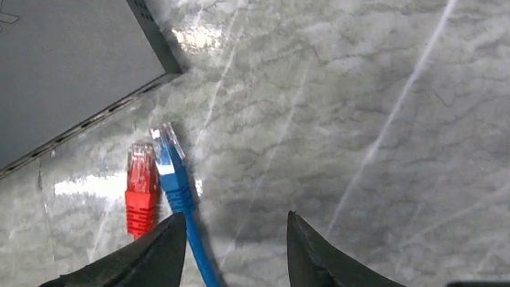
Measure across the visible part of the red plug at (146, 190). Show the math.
Physical span ≈ 1.6 cm
Endpoints: (126, 190), (160, 190)
Span in pixels = 160 - 126 = 34 px
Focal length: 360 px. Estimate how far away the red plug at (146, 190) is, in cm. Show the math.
Depth = focal length × physical span / span in pixels = 360 × 1.6 / 34 = 16.9 cm
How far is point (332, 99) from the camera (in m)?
0.157
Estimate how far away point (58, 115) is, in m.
0.144
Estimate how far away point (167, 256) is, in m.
0.116
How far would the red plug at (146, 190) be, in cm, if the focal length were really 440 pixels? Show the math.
Depth = focal length × physical span / span in pixels = 440 × 1.6 / 34 = 20.7 cm
